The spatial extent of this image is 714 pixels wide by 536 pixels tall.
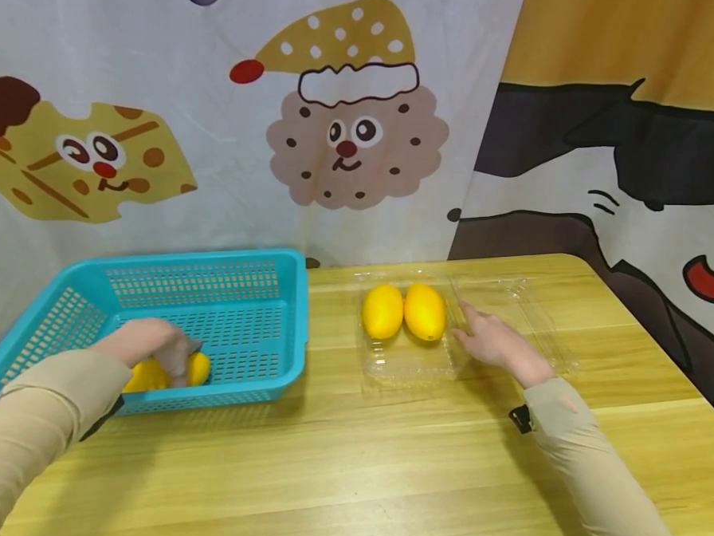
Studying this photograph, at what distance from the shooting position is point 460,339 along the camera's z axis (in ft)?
1.646

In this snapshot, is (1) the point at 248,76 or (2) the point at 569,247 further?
(2) the point at 569,247

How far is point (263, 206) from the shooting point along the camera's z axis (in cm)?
60.1

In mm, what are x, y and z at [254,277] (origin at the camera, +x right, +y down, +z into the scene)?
(-166, 16, 614)

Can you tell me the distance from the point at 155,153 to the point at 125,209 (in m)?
0.122

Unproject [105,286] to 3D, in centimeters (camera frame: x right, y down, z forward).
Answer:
(-38.3, 3.1, 58.9)

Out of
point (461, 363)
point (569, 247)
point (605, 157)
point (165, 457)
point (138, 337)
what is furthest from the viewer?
point (569, 247)

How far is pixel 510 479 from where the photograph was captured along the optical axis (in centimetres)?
42.9

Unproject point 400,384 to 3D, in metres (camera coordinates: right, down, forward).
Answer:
(0.061, 0.182, 0.525)

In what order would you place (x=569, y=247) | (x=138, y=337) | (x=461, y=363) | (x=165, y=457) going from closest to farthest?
(x=138, y=337)
(x=165, y=457)
(x=461, y=363)
(x=569, y=247)

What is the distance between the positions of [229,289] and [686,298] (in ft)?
2.338

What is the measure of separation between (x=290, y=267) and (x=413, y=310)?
0.667ft

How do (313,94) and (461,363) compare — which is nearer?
(313,94)

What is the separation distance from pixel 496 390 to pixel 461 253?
0.312 meters

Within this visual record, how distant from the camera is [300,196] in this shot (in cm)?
57.1

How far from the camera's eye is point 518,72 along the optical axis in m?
0.473

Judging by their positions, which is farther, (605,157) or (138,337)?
(605,157)

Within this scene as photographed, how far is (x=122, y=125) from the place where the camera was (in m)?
0.482

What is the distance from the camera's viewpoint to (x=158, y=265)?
23.00 inches

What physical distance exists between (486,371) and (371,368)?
0.169 meters

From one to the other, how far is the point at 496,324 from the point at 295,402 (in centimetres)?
28.9

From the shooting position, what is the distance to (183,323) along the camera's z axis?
61.2 centimetres

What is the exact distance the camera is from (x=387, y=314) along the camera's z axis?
56.5cm
